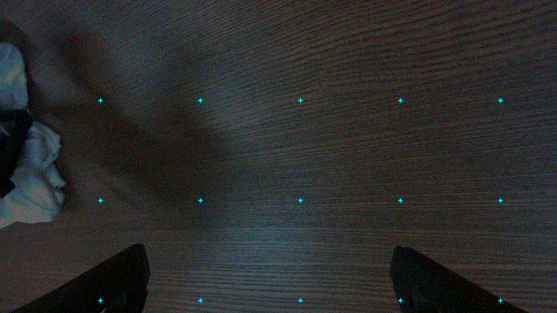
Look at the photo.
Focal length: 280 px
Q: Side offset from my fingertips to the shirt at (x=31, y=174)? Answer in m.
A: Left 0.242 m.
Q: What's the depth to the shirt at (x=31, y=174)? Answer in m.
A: 0.275 m.
